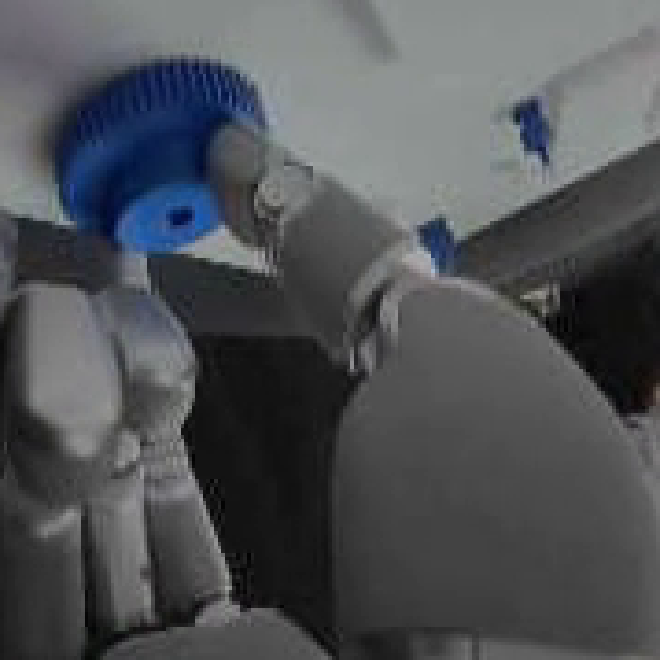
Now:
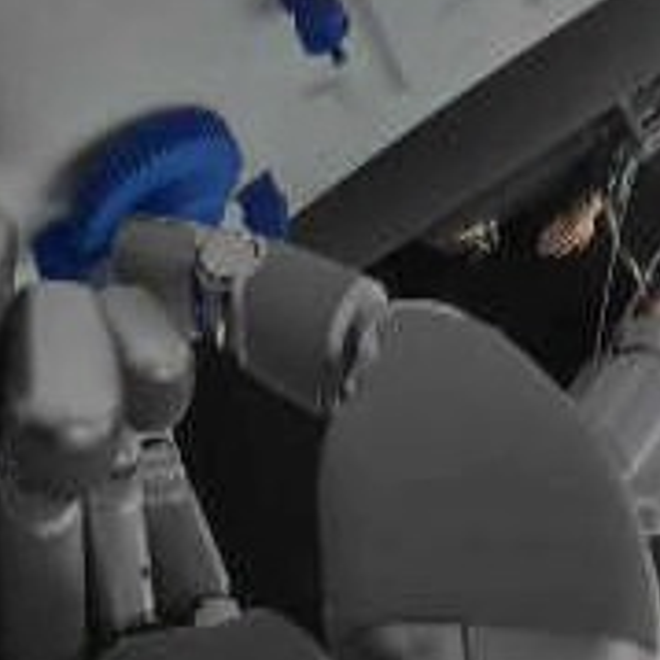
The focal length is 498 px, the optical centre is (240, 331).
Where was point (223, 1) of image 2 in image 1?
[482, 110]
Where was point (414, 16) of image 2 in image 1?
[572, 131]
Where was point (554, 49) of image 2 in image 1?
[646, 151]
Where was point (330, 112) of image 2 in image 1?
[496, 181]
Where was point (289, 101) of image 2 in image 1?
[479, 171]
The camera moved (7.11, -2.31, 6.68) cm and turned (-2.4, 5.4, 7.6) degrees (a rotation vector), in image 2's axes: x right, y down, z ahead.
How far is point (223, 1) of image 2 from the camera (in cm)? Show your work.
Match in image 1: (482, 110)
Lens distortion: too large to triangulate
Depth by eye ≈ 11.0 cm
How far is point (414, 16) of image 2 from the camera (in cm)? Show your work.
Match in image 1: (572, 131)
Lens distortion: too large to triangulate
Depth by eye ≈ 14.1 cm
